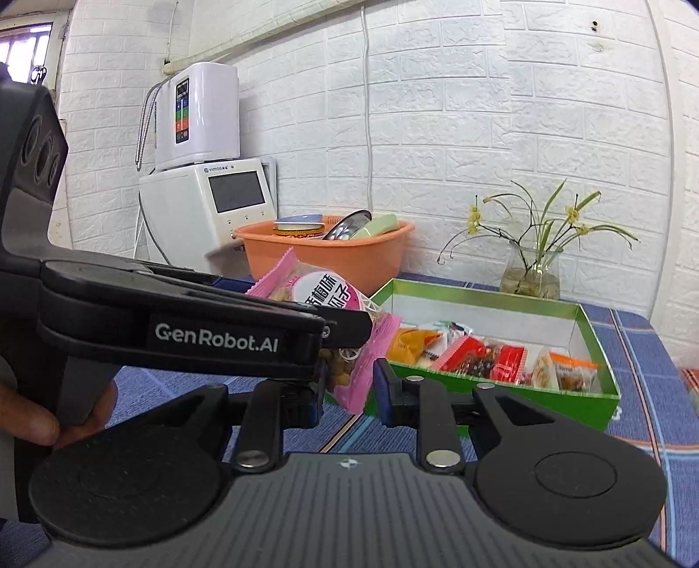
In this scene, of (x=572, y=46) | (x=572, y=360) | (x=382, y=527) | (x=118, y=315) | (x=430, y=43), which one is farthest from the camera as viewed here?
(x=430, y=43)

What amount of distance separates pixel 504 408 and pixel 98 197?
47.05 inches

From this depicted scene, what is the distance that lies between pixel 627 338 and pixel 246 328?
1.891 feet

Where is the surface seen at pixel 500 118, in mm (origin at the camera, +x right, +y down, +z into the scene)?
(288, -319, 523)

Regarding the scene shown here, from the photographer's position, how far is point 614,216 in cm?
45.2

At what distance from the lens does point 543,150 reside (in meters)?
0.497

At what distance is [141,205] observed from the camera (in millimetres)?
894

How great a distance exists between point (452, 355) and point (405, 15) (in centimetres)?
70.4

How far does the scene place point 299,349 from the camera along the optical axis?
0.096m

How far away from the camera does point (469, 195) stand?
1.995 feet

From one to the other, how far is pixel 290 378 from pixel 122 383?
1.212 feet

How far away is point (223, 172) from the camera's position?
0.741 metres

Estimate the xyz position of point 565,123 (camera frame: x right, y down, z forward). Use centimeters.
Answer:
(40.0, -29.8, 45.5)

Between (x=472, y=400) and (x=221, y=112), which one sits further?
(x=221, y=112)

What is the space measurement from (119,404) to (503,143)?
0.737 metres

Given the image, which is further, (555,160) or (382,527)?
(555,160)

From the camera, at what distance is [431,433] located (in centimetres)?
6.5

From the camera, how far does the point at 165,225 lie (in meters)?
0.830

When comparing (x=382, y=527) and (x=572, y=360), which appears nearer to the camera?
(x=382, y=527)

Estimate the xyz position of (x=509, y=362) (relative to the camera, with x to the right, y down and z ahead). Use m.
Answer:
(0.143, 0.071, 0.262)

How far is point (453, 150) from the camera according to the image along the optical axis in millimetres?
597

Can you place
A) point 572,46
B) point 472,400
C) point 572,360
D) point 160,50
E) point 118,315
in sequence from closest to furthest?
point 118,315 → point 472,400 → point 572,360 → point 572,46 → point 160,50

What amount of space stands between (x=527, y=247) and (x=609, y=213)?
22.7 centimetres
